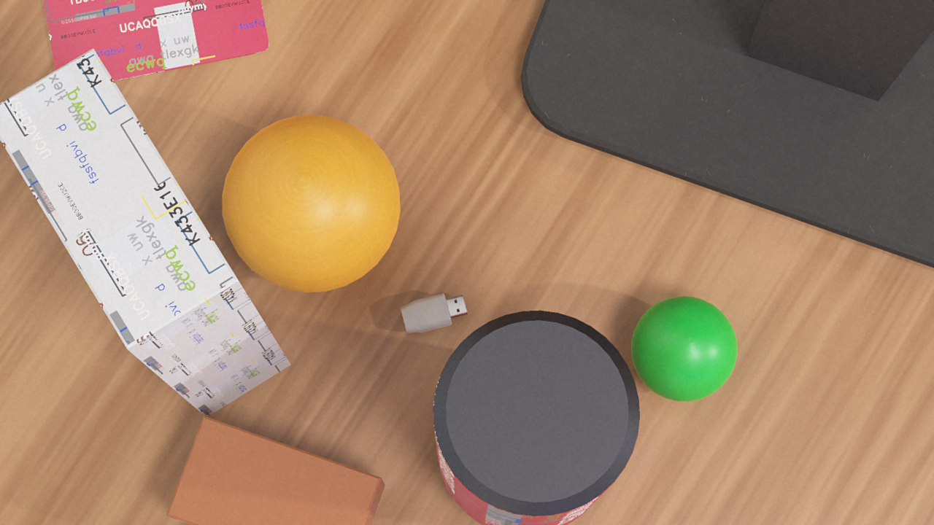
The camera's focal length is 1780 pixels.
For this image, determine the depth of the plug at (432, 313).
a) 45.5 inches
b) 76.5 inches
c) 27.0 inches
c
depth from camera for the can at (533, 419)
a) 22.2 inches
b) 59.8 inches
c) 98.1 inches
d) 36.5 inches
a
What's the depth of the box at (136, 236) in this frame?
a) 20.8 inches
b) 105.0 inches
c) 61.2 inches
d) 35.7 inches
a
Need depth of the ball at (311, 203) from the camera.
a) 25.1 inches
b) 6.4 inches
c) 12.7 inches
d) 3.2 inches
a
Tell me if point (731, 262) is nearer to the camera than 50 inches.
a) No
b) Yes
b
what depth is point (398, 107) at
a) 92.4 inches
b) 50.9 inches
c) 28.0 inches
c
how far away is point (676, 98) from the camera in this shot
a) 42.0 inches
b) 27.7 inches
b
